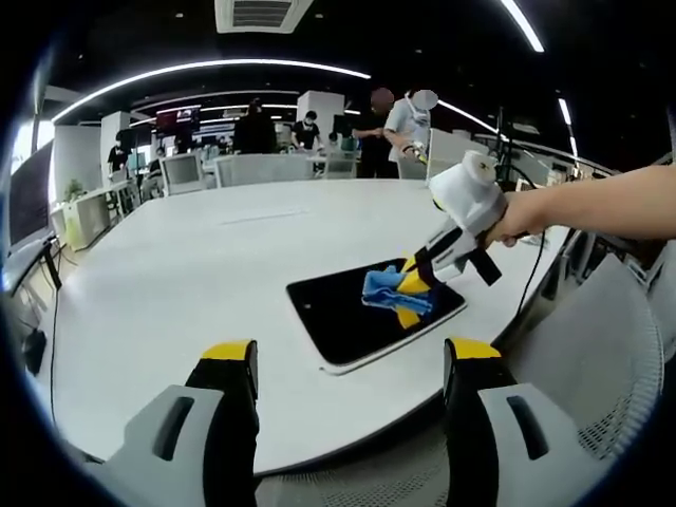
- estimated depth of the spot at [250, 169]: 113.4 centimeters
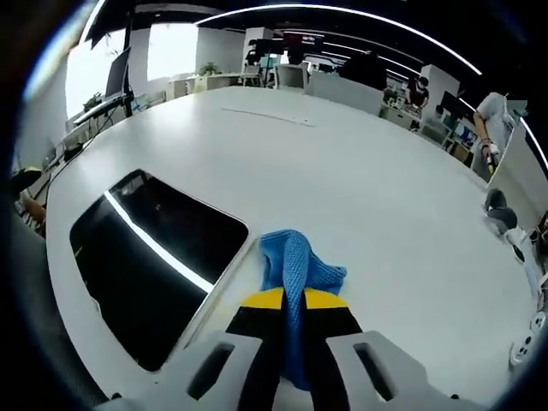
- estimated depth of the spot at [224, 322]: 10.1 centimeters
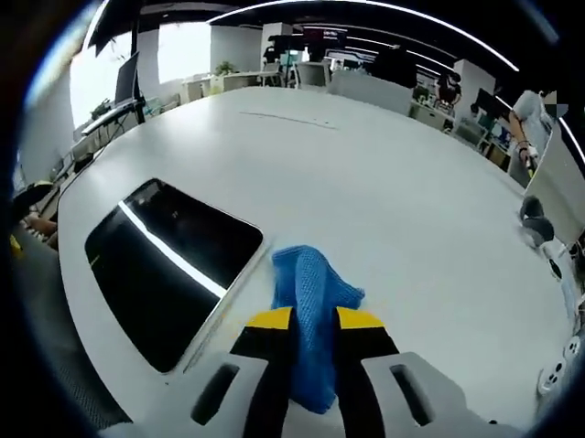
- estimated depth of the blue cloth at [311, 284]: 10.7 centimeters
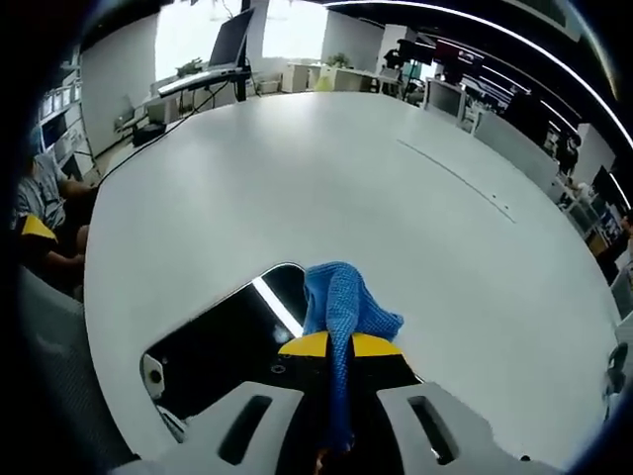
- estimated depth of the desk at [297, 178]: 24.1 centimeters
